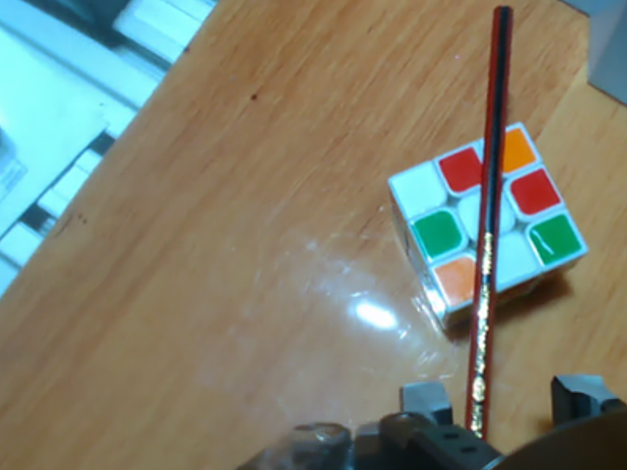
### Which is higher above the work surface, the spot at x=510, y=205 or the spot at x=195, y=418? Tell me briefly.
The one that's higher is the spot at x=510, y=205.

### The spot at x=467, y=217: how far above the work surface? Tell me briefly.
Measured up from the work surface, the spot at x=467, y=217 is at 5.6 cm.

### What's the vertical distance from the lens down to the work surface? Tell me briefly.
The camera is 30.3 cm above the work surface.

